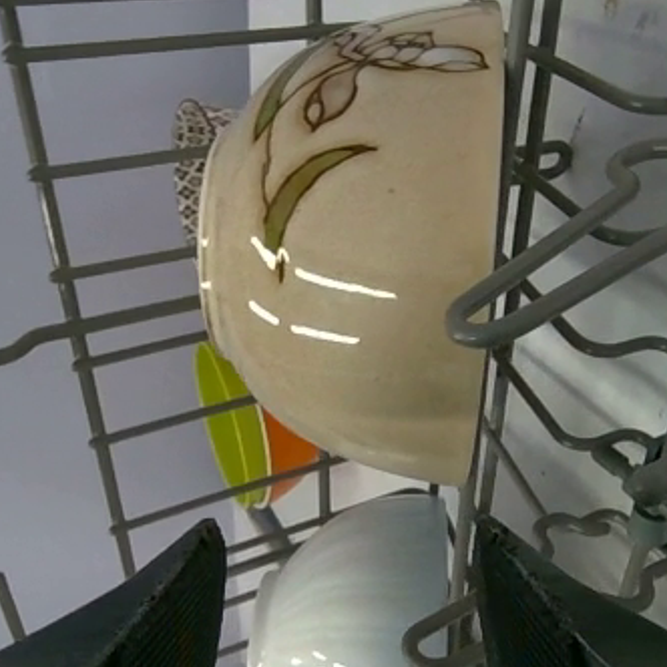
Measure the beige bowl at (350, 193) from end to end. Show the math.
True size: about 9.3 cm
Endpoints: (327, 450), (364, 24)
Size in pixels = sqrt((364 - 327)^2 + (450 - 24)^2) = 428 px
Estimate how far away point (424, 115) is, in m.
0.148
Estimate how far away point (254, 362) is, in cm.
17.7
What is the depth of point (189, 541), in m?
0.130
